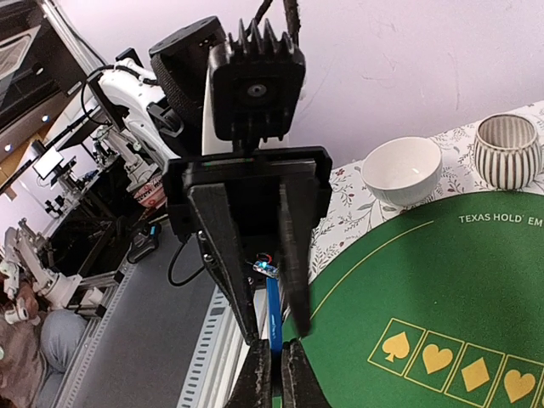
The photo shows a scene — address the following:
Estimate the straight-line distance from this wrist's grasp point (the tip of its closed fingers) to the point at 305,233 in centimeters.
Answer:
7.1

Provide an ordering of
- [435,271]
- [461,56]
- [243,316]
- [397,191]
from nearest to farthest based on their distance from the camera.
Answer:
[243,316] → [435,271] → [397,191] → [461,56]

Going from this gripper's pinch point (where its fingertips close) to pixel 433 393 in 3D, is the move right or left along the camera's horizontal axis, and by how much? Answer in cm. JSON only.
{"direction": "right", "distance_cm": 14.6}

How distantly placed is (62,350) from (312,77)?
89.1 centimetres

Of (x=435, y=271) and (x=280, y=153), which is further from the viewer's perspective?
(x=435, y=271)

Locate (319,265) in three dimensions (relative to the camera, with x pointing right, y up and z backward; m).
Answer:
(0.065, -0.090, -0.404)

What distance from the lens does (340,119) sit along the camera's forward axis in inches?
22.09

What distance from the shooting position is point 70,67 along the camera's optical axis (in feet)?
2.00

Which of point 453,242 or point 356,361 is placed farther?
point 453,242

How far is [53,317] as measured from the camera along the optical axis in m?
0.59

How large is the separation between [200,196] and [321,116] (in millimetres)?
477

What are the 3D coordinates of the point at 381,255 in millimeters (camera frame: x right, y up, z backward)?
(140, -69, -356)

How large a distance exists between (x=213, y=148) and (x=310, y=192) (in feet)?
0.27

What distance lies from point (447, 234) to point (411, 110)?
302 mm

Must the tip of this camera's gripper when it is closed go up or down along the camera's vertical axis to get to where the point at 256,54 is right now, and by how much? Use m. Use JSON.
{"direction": "up", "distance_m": 0.107}

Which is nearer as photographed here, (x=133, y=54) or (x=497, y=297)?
(x=497, y=297)

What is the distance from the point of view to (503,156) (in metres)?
0.27

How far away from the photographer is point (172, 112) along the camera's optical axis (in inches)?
10.12

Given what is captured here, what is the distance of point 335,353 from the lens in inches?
11.37

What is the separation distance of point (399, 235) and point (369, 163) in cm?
11.8

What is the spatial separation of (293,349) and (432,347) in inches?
9.33

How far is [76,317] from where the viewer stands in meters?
0.62

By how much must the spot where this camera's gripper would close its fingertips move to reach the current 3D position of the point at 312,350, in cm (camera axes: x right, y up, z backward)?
(4.4, -12.1, -21.3)

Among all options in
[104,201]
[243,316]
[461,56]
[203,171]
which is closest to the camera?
[243,316]

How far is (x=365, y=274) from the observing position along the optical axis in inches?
13.67

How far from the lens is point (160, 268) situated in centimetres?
63.0

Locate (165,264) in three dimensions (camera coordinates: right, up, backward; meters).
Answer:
(-0.250, -0.145, -0.628)
